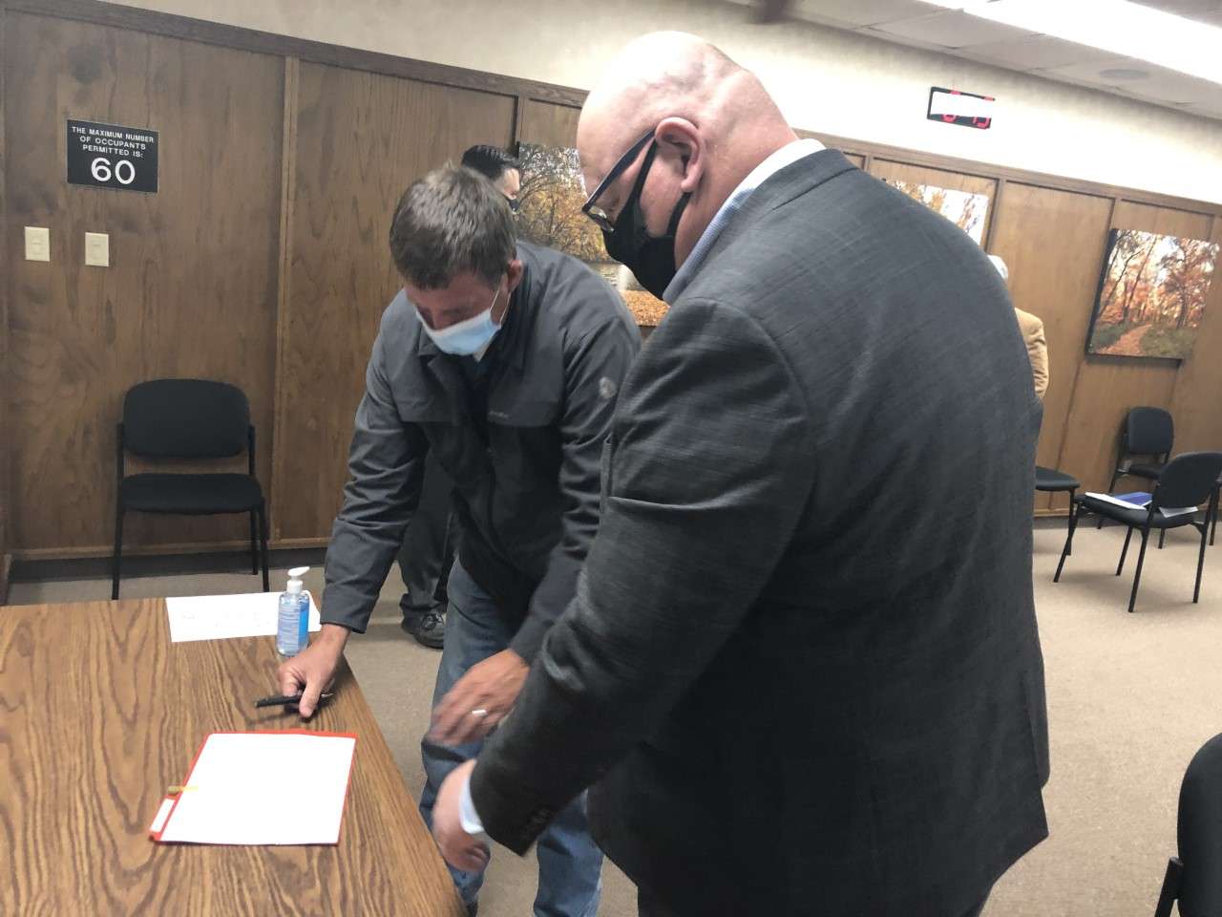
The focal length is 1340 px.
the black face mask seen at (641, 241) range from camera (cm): 147
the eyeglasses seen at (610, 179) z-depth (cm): 143
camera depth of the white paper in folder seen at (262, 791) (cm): 157
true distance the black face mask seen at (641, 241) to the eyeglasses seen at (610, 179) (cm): 8
